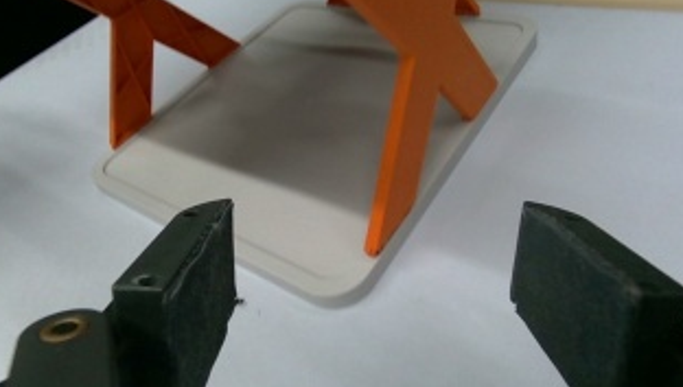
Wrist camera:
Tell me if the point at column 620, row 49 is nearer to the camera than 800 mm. yes
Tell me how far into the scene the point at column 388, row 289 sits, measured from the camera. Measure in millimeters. 231 mm
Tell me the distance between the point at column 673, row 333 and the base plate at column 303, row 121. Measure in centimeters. 28.2 cm
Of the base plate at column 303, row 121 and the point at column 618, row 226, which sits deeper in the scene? the base plate at column 303, row 121
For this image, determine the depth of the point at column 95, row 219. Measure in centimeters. 32.0 cm
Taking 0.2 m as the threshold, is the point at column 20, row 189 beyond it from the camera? yes
